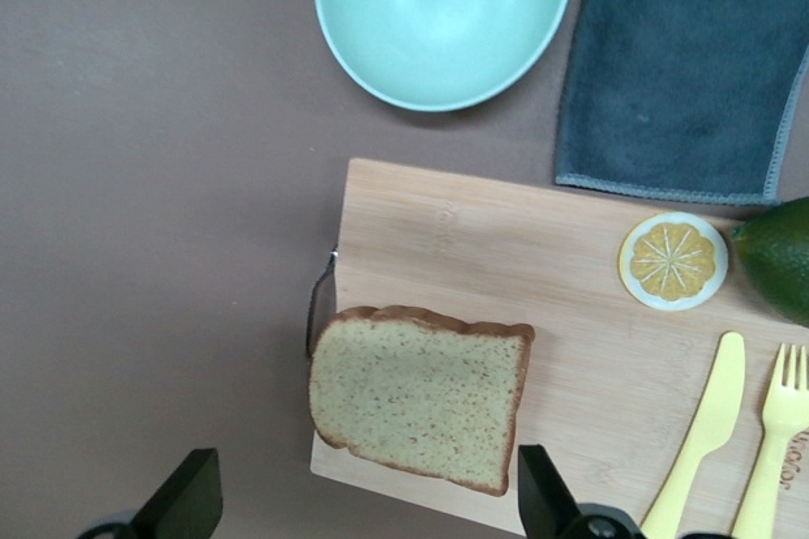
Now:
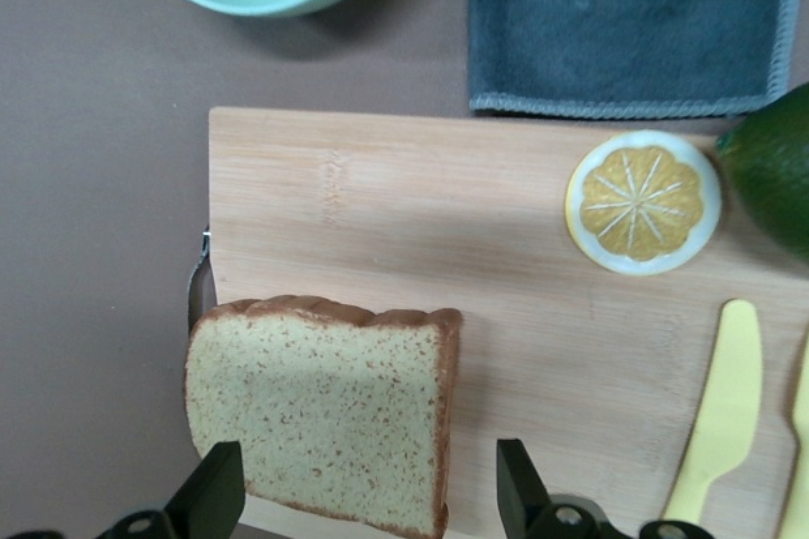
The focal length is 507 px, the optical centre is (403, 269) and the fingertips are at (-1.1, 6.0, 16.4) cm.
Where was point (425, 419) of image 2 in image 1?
[504, 404]
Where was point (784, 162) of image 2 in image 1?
[776, 254]
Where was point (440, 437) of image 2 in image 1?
[514, 417]
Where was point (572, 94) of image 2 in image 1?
[629, 179]
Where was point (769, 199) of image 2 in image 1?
[764, 274]
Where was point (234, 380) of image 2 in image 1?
[353, 368]
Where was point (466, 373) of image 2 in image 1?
[532, 372]
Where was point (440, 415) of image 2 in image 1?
[516, 401]
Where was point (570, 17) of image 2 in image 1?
[634, 126]
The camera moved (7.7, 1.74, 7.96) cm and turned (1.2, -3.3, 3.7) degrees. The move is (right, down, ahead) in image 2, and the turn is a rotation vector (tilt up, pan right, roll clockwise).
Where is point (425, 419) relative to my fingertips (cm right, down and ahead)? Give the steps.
Same point in image 1: (504, 404)
Lens distortion: small
Without the rotation = (504, 404) rotated by (-1.2, 3.3, -3.7) degrees = (544, 409)
Disparity in x = 544 − 425 = 119 px
Pixels from centre = 544 − 403 = 141 px
Depth = (focal length × move right − pixels from centre × move ahead) / disparity = (507 × 7.7 − 141 × 7.96) / 119 = (3903.9 − 1122.36) / 119 = 2781.54 / 119 = 23.4 cm
Right of the camera = (x − centre x) × depth / focal length = (425 − 403) × 23.4 / 507 = 1.0 cm
Down from the camera = (y − centre y) × depth / focal length = (419 − 269) × 23.4 / 507 = 6.9 cm
From the fingertips = (right, down, depth) − fingertips = (1.0, 6.9, 23.4) − (-1.1, 6.0, 16.4) = (2.1, 0.9, 7.0) cm
Is that point where the fingertips would close? no
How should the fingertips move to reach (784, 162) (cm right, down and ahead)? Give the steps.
Same point in image 1: (776, 254)
Lens distortion: small
Without the rotation = (776, 254) rotated by (-1.2, 3.3, -3.7) degrees = (821, 238)
Disparity in y = 238 − 162 = 76 px
Pixels from centre = 238 − 269 = -31 px
Depth = (focal length × move down − pixels from centre × move ahead) / disparity = (507 × 1.74 − (-31) × 7.96) / 76 = (882.18 − (-246.76)) / 76 = 1128.94 / 76 = 14.9 cm
Right of the camera ≈ 11.4 cm
Down from the camera ≈ -3.2 cm
From the fingertips = (right, down, depth) − fingertips = (11.4, -3.2, 14.9) − (-1.1, 6.0, 16.4) = (12.5, -9.2, -1.5) cm
Is that point where the fingertips would close? no
